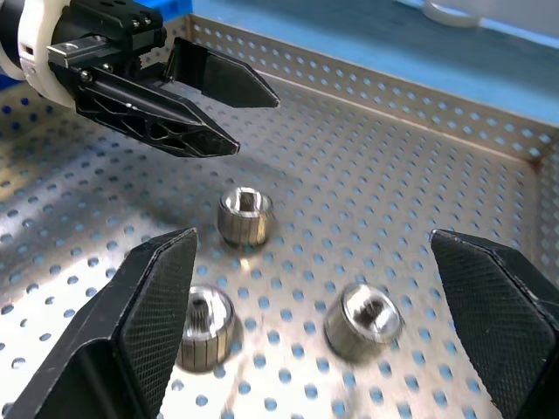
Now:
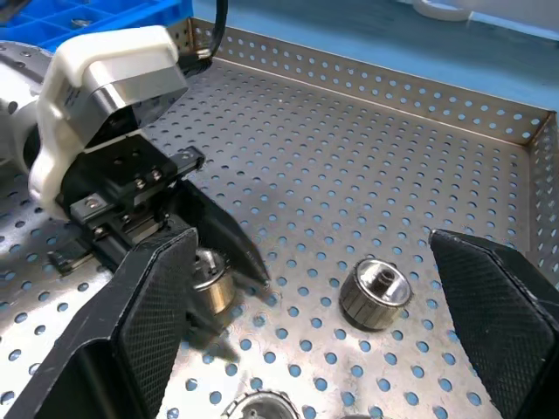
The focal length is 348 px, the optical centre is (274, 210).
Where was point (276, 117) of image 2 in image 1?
[272, 122]
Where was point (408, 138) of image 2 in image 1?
[410, 150]
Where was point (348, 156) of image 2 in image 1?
[344, 168]
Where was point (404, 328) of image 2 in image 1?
[392, 360]
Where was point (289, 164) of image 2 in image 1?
[282, 174]
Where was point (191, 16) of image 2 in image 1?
[190, 12]
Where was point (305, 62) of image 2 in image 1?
[306, 65]
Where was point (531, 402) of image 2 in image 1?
on the gripper
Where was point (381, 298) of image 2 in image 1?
[367, 328]
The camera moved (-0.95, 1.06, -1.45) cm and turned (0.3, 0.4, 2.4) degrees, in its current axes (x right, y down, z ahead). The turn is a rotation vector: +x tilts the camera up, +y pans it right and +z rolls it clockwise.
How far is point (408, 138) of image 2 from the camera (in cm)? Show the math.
In image 1: (410, 150)
Lens distortion: small
With the camera's turn undone = (410, 150) rotated by (-0.3, -0.4, -2.4) degrees = (405, 146)
Disparity in y = 146 − 138 = 8 px, too small to triangulate
Depth by eye ≈ 31.3 cm
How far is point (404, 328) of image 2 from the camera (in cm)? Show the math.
In image 1: (392, 360)
Lens distortion: small
With the camera's turn undone = (392, 360) rotated by (-0.3, -0.4, -2.4) degrees = (396, 357)
Disparity in y = 357 − 328 = 29 px
Pixels from centre = 357 − 210 = 147 px
Depth = (focal length × move down − pixels from centre × move ahead) / disparity = (348 × 1.06 − 147 × (-1.45)) / 29 = (368.88 − (-213.15)) / 29 = 582.03 / 29 = 20.1 cm
